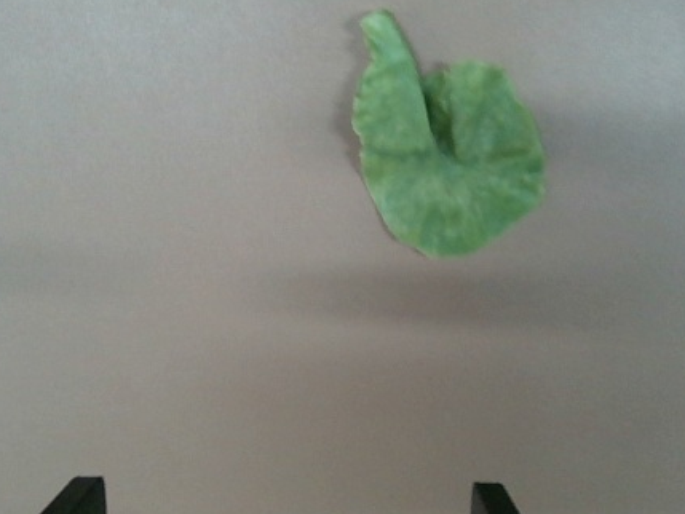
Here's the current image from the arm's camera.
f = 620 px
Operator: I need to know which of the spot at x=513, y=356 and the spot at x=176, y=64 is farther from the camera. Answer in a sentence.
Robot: The spot at x=513, y=356 is further away.
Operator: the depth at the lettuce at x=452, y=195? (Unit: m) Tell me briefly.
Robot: Around 0.372 metres.
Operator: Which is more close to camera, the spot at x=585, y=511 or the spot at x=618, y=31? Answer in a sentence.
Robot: I'd say the spot at x=618, y=31.
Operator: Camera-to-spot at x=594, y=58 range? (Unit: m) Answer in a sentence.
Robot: I'd say 0.358 metres.
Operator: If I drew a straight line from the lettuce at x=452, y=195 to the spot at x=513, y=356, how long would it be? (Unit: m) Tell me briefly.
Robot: About 0.118 metres.
